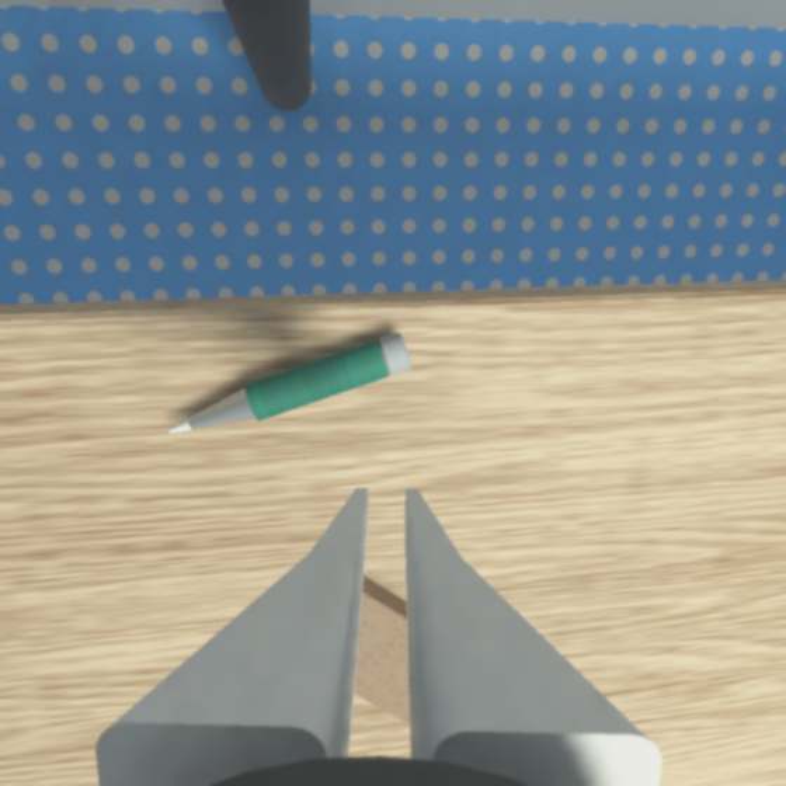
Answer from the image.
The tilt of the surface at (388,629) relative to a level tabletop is 0 degrees.
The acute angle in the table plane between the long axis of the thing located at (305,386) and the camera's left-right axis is 18 degrees.
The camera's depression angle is 71 degrees.
